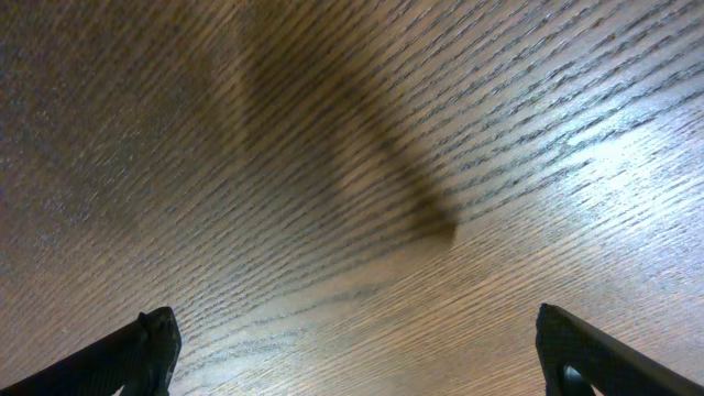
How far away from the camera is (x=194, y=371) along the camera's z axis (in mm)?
158

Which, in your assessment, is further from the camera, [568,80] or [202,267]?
[202,267]

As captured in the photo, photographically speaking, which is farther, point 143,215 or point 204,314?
point 204,314

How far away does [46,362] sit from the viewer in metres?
0.16

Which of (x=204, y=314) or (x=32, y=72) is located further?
(x=204, y=314)

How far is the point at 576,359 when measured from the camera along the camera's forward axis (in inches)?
2.90

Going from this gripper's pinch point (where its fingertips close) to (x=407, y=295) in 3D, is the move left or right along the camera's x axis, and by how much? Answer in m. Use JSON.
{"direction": "right", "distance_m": 0.021}

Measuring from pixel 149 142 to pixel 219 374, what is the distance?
0.11 meters

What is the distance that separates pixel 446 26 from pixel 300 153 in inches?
1.96

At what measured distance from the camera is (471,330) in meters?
0.14

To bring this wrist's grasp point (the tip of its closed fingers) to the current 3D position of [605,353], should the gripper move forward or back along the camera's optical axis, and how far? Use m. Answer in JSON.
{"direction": "back", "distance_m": 0.026}

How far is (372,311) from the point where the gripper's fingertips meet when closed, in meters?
0.04

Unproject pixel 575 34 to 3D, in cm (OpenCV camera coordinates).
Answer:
(5.4, -3.9, 8.5)

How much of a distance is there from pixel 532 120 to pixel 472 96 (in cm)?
1.8

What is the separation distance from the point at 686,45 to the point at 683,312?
98 millimetres

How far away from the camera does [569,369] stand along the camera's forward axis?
77 millimetres

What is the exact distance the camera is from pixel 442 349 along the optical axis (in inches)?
5.64

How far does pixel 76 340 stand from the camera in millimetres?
151

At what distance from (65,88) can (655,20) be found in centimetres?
15.0

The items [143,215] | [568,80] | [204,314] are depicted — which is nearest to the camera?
[568,80]

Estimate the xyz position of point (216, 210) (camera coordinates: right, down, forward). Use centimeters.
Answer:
(-4.2, 0.4, 11.4)

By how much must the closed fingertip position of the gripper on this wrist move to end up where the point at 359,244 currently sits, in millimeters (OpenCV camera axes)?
(4, -19, 23)

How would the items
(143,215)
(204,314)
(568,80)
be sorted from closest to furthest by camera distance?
(568,80), (143,215), (204,314)

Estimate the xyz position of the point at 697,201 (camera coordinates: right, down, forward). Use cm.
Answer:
(10.5, 0.2, 10.6)

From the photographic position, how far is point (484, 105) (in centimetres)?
9.4

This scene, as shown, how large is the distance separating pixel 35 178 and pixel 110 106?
40 mm

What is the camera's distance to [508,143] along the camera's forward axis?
0.10 metres
